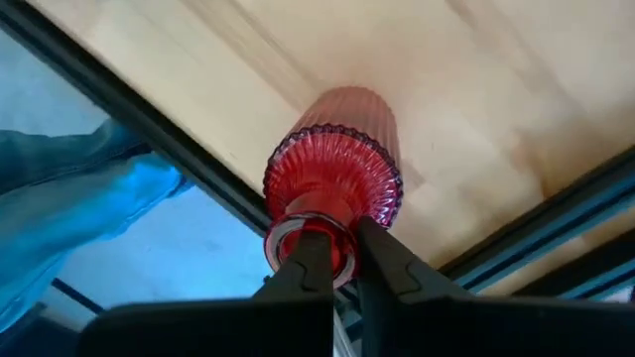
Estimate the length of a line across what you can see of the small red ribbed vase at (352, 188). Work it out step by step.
True span ≈ 5.5 cm
Opposite edges: (268, 164), (400, 203)
Apparent span = √((400 - 268)² + (203 - 164)²) = 138 px
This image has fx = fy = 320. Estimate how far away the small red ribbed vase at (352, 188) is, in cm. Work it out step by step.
Depth = focal length · true span / apparent span = 320 · 5.5 / 138 = 12.8 cm
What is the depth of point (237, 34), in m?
0.202
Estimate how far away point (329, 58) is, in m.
0.200
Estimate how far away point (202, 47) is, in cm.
21.0
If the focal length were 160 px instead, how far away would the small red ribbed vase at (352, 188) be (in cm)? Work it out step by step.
Depth = focal length · true span / apparent span = 160 · 5.5 / 138 = 6.4 cm
